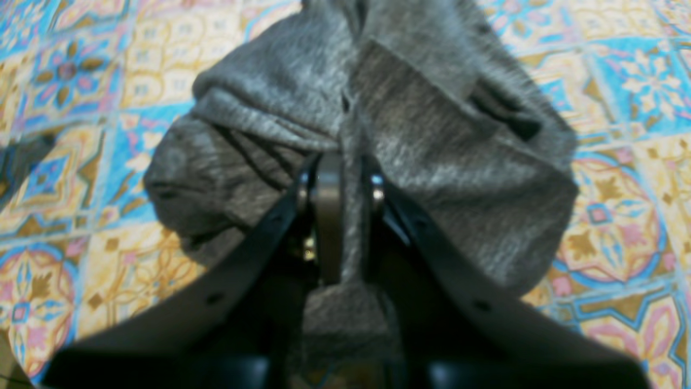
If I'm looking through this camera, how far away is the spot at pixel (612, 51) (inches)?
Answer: about 8.5 inches
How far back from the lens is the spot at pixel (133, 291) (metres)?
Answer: about 0.172 metres
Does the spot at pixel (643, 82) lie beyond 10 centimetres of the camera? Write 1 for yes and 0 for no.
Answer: 1
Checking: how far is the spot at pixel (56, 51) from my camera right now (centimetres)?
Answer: about 23.2 centimetres
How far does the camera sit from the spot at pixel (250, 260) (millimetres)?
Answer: about 70 millimetres
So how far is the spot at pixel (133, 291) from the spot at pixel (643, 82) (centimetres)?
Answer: about 36.4 centimetres
